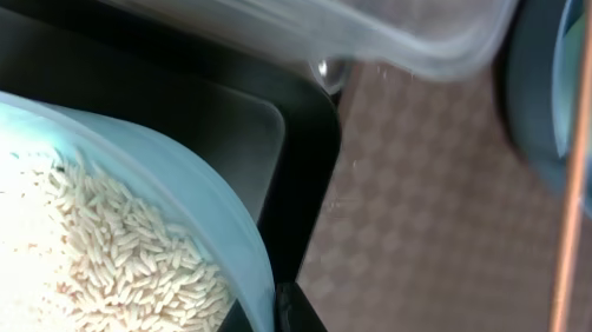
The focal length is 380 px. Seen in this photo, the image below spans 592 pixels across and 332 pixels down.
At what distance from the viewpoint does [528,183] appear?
0.27 metres

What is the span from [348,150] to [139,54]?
0.383ft

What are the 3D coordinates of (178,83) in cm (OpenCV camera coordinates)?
(-5.4, -3.8, 17.2)

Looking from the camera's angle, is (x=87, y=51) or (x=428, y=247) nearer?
(x=87, y=51)

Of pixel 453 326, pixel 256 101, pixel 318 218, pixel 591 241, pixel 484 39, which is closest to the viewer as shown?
pixel 256 101

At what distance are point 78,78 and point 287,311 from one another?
5.47 inches

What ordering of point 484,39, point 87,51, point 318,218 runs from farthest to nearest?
1. point 484,39
2. point 318,218
3. point 87,51

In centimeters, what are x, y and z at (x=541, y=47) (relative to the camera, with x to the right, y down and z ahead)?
(13.0, -6.3, 21.2)

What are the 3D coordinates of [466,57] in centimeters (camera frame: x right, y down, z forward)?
(10.2, -6.6, 23.7)

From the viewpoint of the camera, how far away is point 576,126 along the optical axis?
22.1cm

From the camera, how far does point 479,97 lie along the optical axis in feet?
0.81

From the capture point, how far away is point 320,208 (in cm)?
20.1

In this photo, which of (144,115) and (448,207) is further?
(448,207)

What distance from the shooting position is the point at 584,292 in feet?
1.03

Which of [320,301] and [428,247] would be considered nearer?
[320,301]

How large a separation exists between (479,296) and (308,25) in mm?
216

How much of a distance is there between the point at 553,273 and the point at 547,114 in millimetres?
148

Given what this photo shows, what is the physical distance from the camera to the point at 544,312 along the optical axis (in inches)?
11.85

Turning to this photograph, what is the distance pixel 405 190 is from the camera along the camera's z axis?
234mm

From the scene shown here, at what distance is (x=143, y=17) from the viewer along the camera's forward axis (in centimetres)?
15.0

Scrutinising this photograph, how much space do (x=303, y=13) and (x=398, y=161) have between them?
0.330 ft

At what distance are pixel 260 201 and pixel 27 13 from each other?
130mm

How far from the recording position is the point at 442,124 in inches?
9.36
